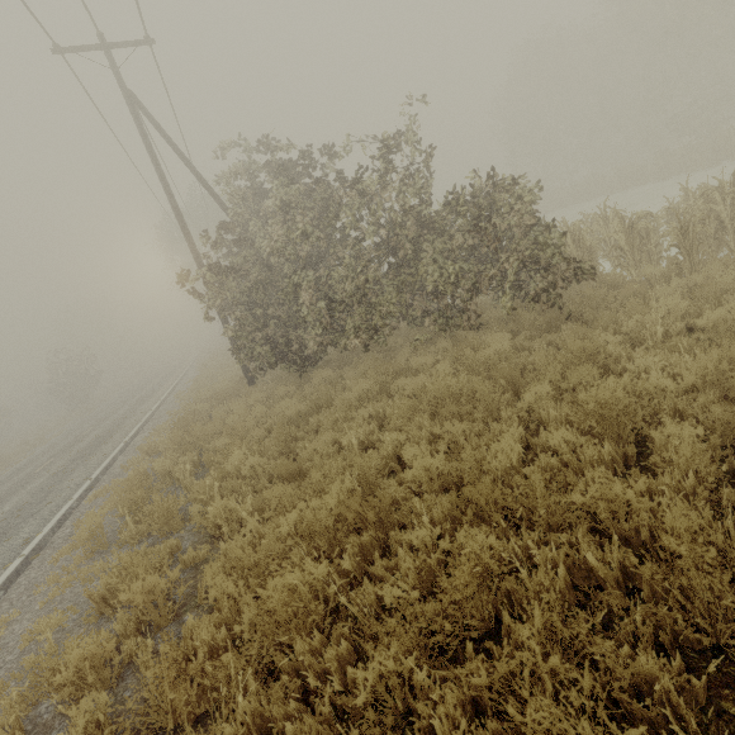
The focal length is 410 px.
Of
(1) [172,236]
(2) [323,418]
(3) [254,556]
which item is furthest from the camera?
(1) [172,236]

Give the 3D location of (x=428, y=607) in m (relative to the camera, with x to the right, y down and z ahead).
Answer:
(0.43, 1.64, 2.83)

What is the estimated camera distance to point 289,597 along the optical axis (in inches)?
146

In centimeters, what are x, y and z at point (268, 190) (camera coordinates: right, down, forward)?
(-323, -578, 1314)

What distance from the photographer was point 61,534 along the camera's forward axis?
28.6ft

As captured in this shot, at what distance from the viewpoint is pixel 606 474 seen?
3.71m

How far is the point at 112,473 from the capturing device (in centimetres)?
1184

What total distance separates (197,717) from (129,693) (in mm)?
891

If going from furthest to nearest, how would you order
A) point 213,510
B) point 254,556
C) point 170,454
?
point 170,454 > point 213,510 > point 254,556

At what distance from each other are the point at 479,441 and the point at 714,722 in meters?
3.17

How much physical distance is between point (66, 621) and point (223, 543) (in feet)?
7.09

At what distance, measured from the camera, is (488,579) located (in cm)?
307

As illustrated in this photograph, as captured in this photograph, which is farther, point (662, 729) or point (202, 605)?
point (202, 605)

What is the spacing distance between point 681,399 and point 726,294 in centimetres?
274

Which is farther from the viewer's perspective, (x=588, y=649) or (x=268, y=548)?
(x=268, y=548)

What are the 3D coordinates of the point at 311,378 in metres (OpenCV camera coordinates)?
(-1.68, 0.30, 12.29)

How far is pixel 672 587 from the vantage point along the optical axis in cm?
253

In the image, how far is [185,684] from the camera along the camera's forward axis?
11.4 feet

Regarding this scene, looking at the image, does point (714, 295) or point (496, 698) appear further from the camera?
point (714, 295)

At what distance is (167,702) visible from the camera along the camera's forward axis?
341 centimetres
